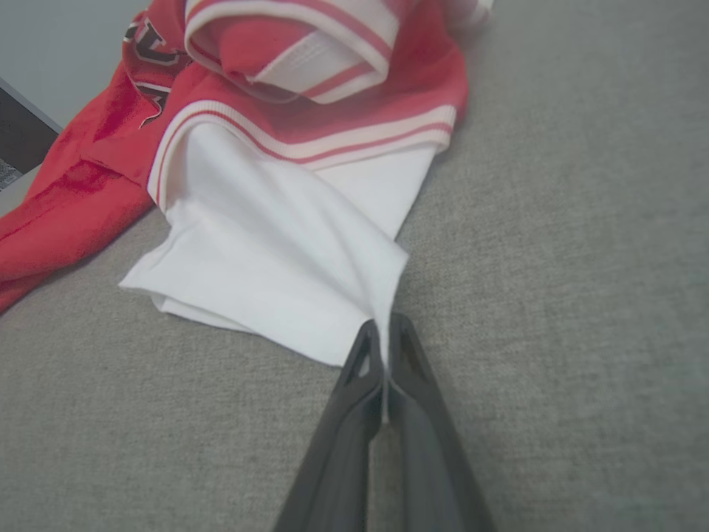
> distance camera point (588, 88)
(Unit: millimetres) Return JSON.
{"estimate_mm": 121}
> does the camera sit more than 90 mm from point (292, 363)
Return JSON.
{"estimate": true}
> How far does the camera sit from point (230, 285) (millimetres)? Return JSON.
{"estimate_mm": 131}
